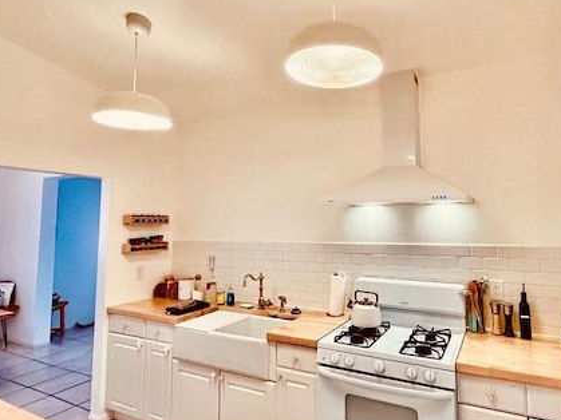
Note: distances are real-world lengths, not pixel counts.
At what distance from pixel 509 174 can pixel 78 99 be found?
3.37 meters

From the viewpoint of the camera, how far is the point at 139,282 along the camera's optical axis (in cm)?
349

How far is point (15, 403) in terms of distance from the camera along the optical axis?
357 cm

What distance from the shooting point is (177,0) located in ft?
6.64

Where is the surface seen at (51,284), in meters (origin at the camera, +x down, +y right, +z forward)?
(0.99, -3.03, 5.29)

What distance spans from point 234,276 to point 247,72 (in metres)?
1.82

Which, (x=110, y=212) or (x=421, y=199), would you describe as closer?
(x=421, y=199)

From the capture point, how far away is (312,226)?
2.95 meters

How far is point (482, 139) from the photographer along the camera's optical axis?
221cm

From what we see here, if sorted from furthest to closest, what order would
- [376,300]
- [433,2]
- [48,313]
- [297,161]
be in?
[48,313] → [297,161] → [376,300] → [433,2]

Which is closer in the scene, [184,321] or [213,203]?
[184,321]

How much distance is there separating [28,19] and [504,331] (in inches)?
141

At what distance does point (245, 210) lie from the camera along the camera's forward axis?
335 centimetres

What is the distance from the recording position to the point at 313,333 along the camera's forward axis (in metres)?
2.24

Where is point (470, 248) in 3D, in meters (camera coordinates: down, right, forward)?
(0.26, 1.33, 2.21)

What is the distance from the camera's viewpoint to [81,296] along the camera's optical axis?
6192mm

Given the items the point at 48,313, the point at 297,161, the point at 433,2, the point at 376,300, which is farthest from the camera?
the point at 48,313

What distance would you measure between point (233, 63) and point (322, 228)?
1.46 m

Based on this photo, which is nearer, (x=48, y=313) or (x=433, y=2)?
(x=433, y=2)

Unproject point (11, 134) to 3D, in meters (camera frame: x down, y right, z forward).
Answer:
(-0.53, -1.81, 2.69)

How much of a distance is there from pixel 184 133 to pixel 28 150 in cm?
135

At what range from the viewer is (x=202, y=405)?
8.51 feet

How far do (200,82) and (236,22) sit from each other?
934 millimetres
